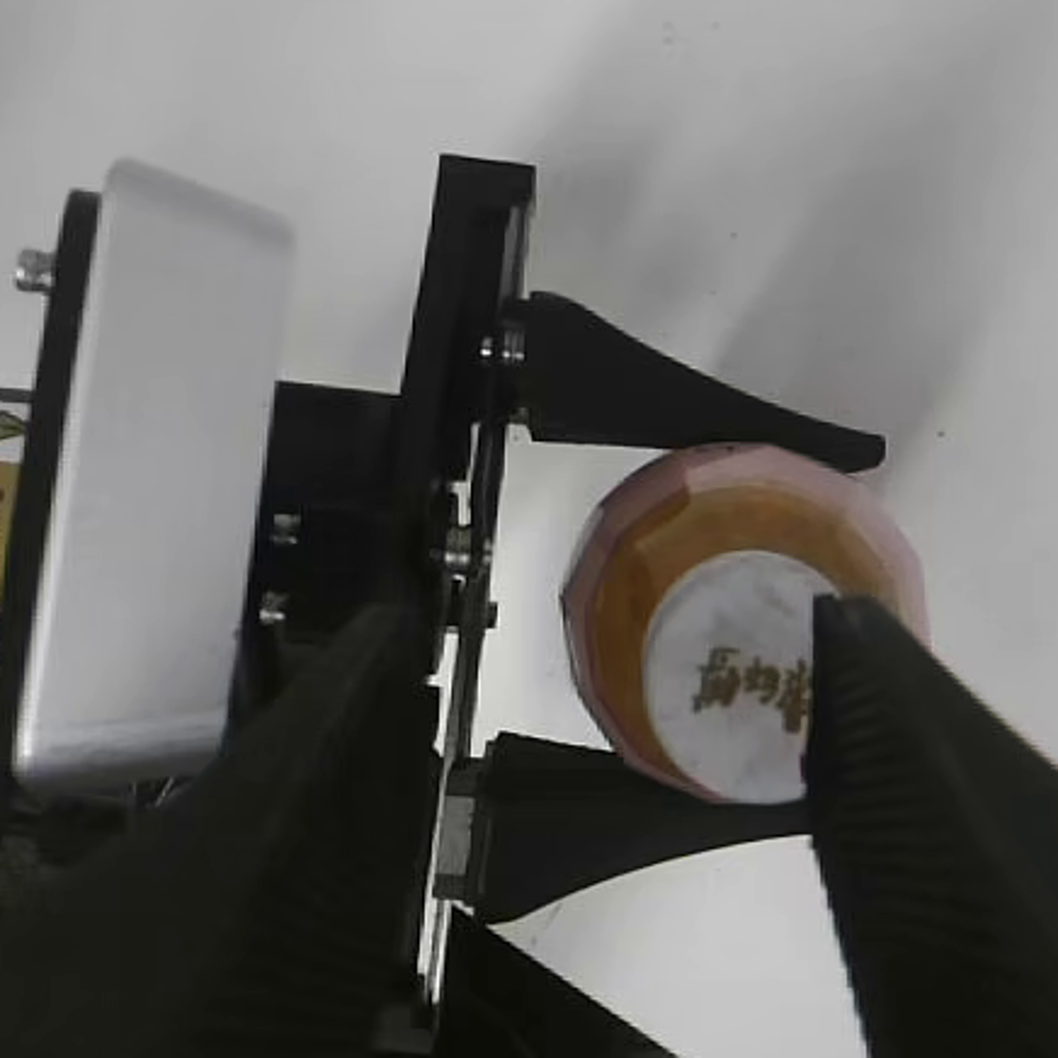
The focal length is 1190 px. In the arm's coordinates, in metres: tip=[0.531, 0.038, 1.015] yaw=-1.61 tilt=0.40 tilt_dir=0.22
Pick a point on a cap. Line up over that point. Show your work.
Cap: pixel (751, 685)
Where the gripper would land: (634, 640)
Offset right in the picture ≈ 0.013 m
Offset up in the picture ≈ -0.004 m
Picture right, in the arm's axes = (cos(yaw), sin(yaw)) = (cos(-1.61), sin(-1.61)) = (-0.039, -0.999)
Picture up, in the arm's axes = (-sin(yaw), cos(yaw)) = (0.999, -0.039)
Move = offset right * picture right + offset up * picture up = 0.013 * (-0.039, -0.999) + (-0.004) * (0.999, -0.039) = (-0.005, -0.013) m
Goal = tip + move = (0.531, 0.038) + (-0.005, -0.013) = (0.526, 0.025) m
Distance to move = sqrt((-0.005)^2 + (-0.013)^2) = 0.014 m
Lined up before the move (within 0.02 m)? 0.014 < 0.02, so yes
